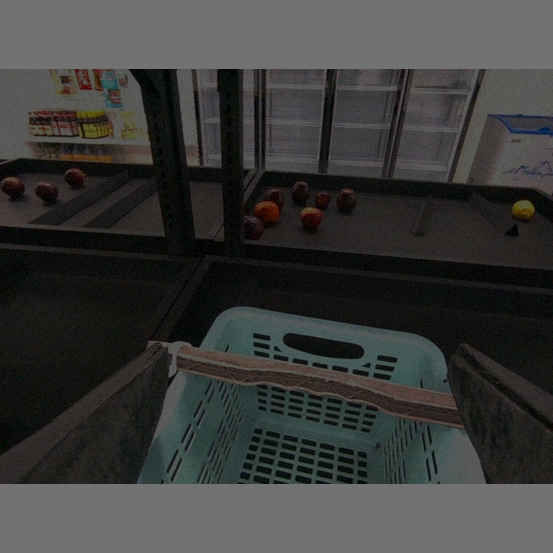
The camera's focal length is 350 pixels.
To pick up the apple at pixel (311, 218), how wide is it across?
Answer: Roughly 2.9 inches.
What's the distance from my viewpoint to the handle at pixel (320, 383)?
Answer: I'd say 10.2 inches.
